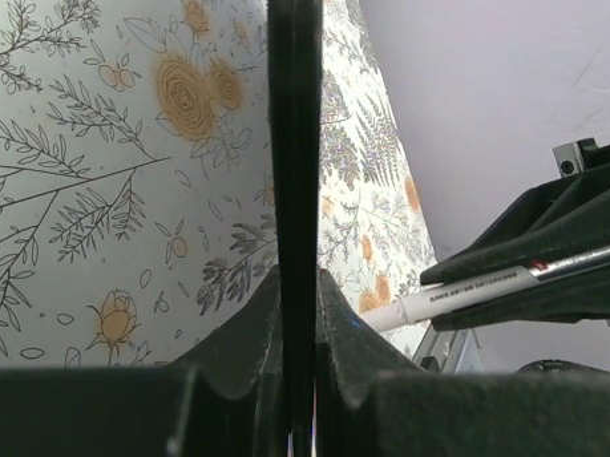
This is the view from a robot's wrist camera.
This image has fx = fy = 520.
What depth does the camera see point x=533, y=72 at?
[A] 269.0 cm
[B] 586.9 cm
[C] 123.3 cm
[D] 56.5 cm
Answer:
D
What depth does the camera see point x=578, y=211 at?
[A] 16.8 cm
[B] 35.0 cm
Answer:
A
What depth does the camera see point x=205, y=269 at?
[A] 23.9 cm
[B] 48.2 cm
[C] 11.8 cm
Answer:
A
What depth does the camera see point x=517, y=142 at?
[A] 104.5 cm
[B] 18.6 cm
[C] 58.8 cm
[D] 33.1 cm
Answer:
C
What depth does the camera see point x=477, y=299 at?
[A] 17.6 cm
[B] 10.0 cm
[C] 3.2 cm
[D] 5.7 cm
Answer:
A
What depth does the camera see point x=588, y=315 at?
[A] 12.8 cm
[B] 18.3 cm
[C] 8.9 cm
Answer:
B
